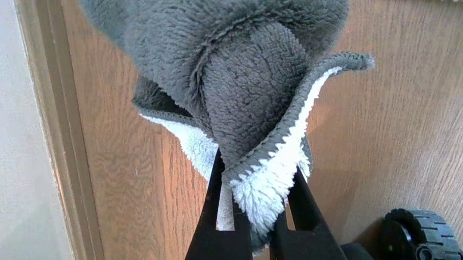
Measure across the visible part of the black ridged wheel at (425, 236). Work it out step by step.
True size ≈ 12.9 cm
Edge pixels: (379, 235), (454, 238)
Size in pixels = √((454 - 379)² + (238 - 235)²) = 75 px
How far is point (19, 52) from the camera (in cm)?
34.1
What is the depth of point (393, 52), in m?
0.42
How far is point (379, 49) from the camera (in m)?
0.42
